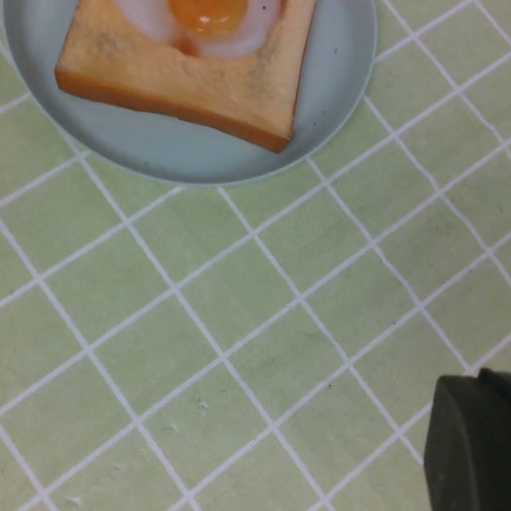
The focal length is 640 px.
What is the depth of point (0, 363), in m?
0.29
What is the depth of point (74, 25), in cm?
30.9
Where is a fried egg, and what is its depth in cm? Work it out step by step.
Position in the image: (225, 25)
Edges: (137, 29), (271, 29)
Size in pixels = 271 − 137 = 134 px
Actual size ≈ 6.6 cm
Depth = focal length × actual size / size in pixels = 640 × 6.6 / 134 = 31.5 cm
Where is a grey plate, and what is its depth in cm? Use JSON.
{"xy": [177, 151], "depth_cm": 32.7}
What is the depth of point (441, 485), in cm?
10.4
